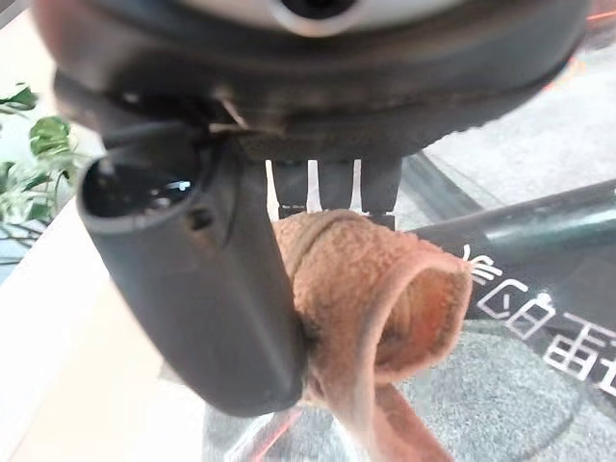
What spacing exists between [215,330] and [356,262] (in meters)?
0.04

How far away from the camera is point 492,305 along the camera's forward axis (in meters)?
0.14

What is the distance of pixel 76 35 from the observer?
4.2 cm

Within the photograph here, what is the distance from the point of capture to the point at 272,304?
0.235ft

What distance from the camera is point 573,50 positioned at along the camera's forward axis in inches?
2.00

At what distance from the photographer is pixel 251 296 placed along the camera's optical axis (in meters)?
0.07

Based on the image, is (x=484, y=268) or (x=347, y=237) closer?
(x=347, y=237)

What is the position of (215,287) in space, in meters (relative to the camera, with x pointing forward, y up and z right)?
(0.061, -0.010, -0.019)

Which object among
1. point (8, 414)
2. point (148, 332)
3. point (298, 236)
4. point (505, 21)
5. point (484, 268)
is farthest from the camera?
point (8, 414)

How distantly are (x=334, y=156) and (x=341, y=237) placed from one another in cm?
2.5

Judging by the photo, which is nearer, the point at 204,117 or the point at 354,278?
the point at 204,117

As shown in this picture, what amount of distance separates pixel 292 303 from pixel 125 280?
0.04 metres

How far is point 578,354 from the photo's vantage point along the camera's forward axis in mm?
114

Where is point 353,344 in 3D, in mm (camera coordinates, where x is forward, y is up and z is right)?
(75, -27, 12)

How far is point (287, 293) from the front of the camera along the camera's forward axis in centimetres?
7.8

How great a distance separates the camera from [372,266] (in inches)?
3.05
